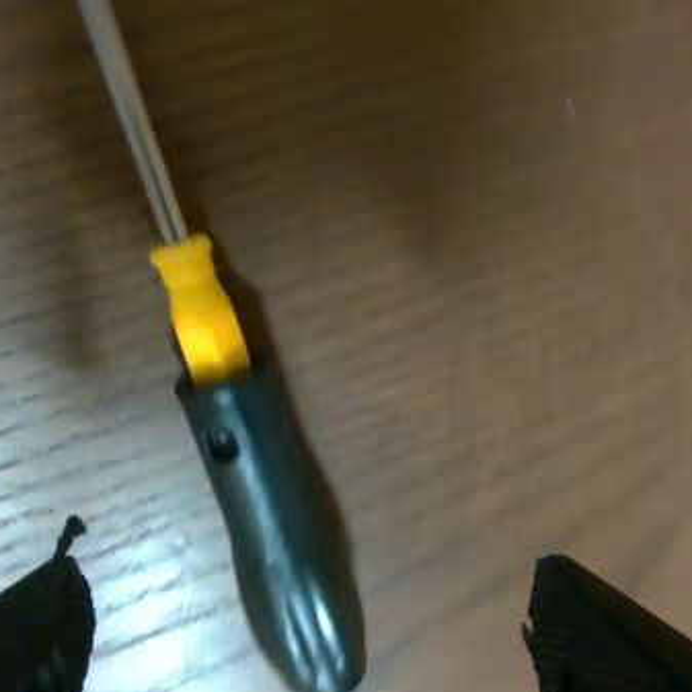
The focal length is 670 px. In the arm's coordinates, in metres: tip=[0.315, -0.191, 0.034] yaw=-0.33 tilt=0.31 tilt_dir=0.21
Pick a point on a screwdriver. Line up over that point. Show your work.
Screwdriver: pixel (274, 495)
Where the gripper would land: (264, 520)
Error right in the picture ≈ 0.002 m
Error up in the picture ≈ 0.005 m
Picture right, in the arm's axes = (cos(yaw), sin(yaw)) = (cos(-0.33), sin(-0.33)) = (0.946, -0.324)
Picture up, in the arm's axes = (-sin(yaw), cos(yaw)) = (0.324, 0.946)
Move = error right · picture right + error up · picture up = 0.002 · (0.946, -0.324) + 0.005 · (0.324, 0.946) = (0.004, 0.004) m
Target = tip + move = (0.315, -0.191) + (0.004, 0.004) = (0.319, -0.187) m
Distance to move = √(0.004² + 0.004²) = 0.006 m
Lined up to begin with (within 0.02 m)? 0.006 < 0.02, so yes
